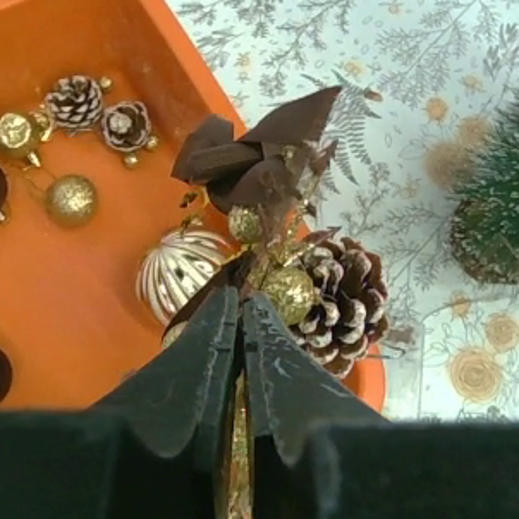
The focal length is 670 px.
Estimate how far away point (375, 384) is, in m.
0.395
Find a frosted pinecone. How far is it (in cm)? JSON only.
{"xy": [344, 322], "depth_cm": 17.1}
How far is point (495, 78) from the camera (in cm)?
60.1
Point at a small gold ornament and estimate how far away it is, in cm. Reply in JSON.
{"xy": [16, 136], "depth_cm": 50.6}
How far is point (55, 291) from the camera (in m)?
0.501
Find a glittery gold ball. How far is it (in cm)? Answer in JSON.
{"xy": [69, 196], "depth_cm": 49.2}
